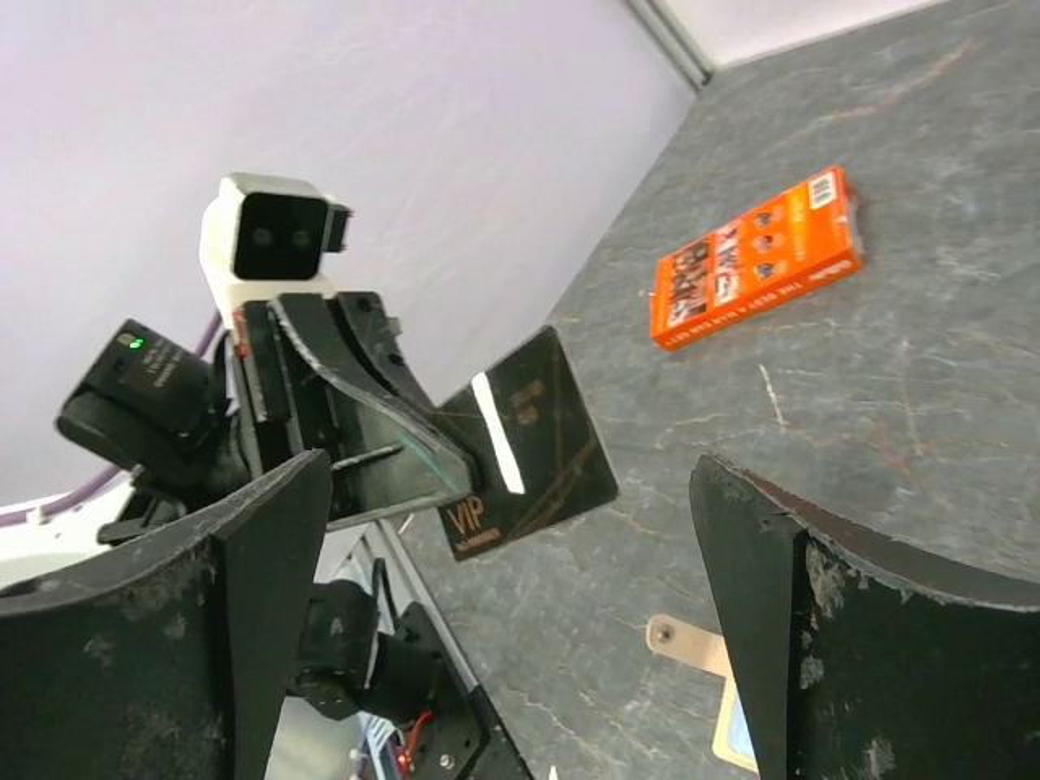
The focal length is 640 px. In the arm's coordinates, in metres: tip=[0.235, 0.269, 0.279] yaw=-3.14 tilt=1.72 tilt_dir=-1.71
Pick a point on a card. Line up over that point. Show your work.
Card: at (522, 421)
Going straight down, the gripper lands at: (949, 777)
Offset right in the picture ≈ -0.014 m
Offset up in the picture ≈ 0.044 m
Picture right, in the arm's axes = (cos(yaw), sin(yaw)) = (cos(-3.14), sin(-3.14)) = (-1.000, -0.002)
Picture up, in the arm's axes = (-sin(yaw), cos(yaw)) = (0.002, -1.000)
Move = offset right * picture right + offset up * picture up = -0.014 * (-1.000, -0.002) + 0.044 * (0.002, -1.000) = (0.014, -0.044) m
Target = tip + move = (0.235, 0.269) + (0.014, -0.044) = (0.249, 0.225) m
Distance to move = sqrt(0.014^2 + (-0.044)^2) = 0.046 m
Lined up before the move (within 0.02 m)? 0.046 >= 0.02, so no
